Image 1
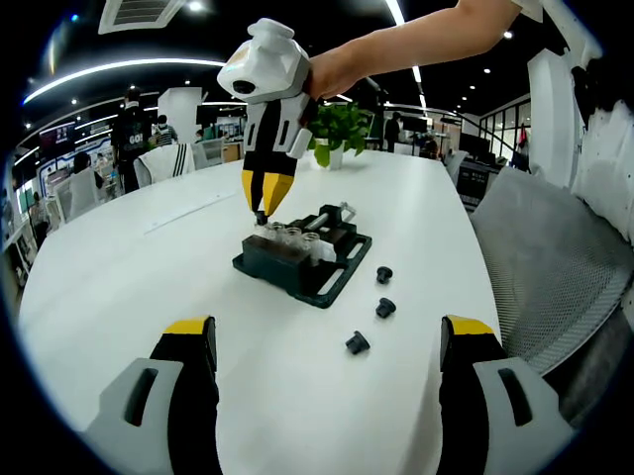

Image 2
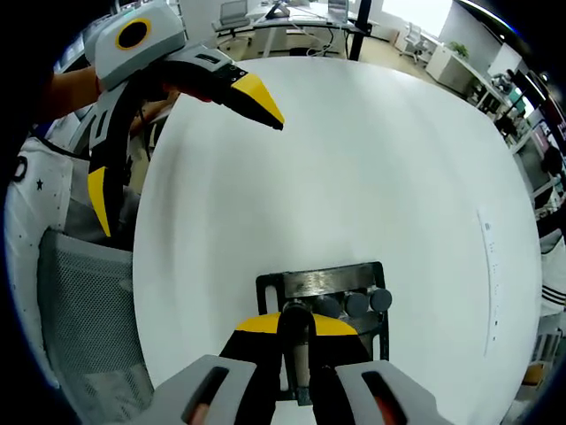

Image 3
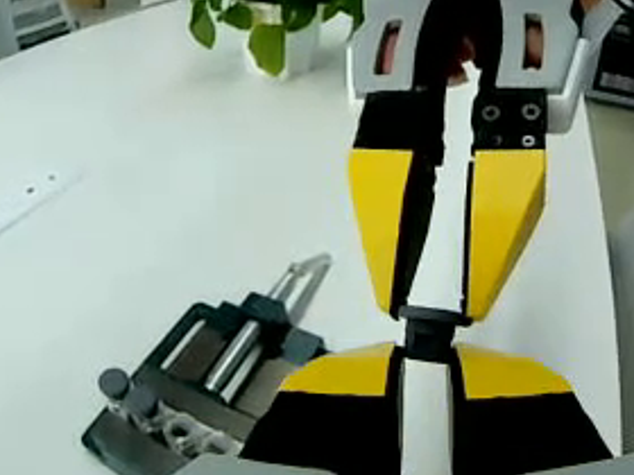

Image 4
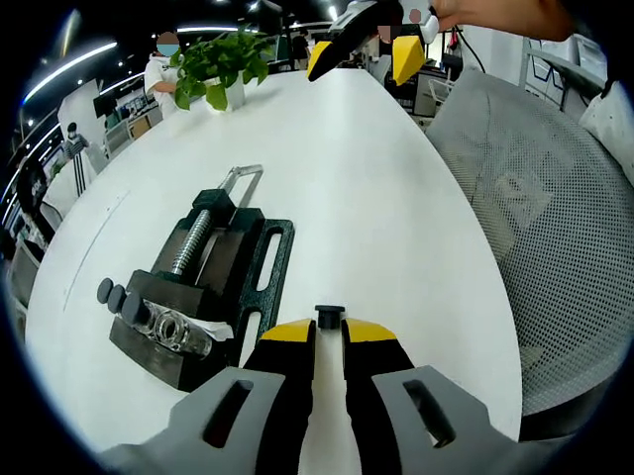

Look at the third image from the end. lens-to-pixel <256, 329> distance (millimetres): 81
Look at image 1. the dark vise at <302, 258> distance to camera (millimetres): 192
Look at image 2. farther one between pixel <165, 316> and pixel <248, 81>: pixel <165, 316>
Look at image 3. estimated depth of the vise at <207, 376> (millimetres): 284
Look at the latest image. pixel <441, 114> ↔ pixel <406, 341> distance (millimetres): 357
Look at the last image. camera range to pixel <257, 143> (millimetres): 323
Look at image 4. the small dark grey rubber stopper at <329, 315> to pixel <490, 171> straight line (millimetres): 244
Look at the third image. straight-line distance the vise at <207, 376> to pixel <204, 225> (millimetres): 205
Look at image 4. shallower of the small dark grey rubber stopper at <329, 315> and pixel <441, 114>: small dark grey rubber stopper at <329, 315>
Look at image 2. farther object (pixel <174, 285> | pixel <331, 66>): pixel <331, 66>
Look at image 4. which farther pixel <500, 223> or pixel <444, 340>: pixel <500, 223>
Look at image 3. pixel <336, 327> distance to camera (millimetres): 362
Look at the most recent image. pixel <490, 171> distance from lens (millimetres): 188
